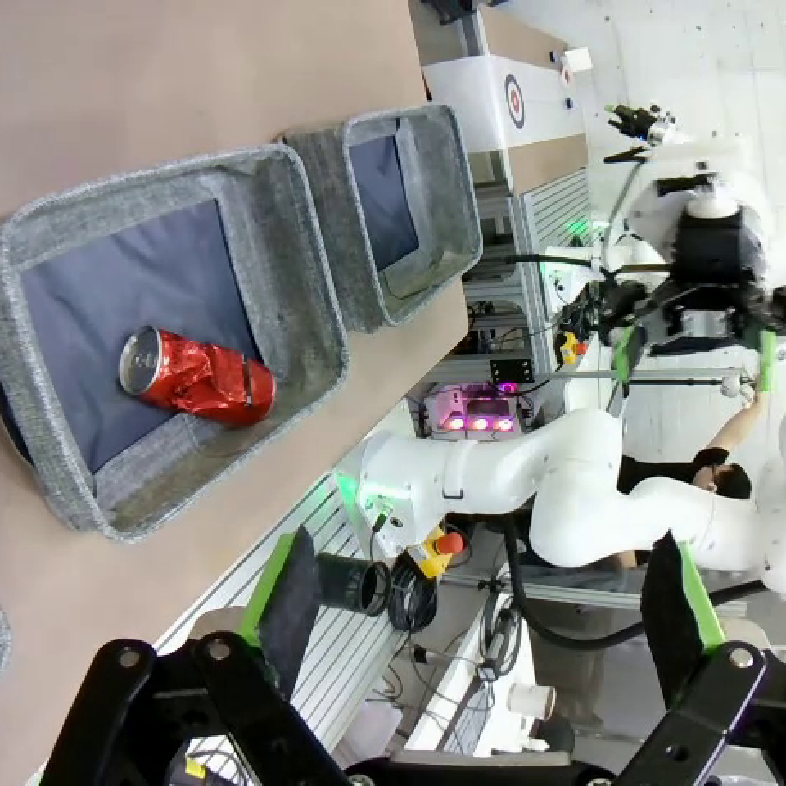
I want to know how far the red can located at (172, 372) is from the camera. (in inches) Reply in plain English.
The camera depth at the red can located at (172, 372) is 17.6 inches.
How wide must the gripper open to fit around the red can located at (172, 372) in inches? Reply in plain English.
The span of the red can located at (172, 372) from edge to edge is 2.3 inches.
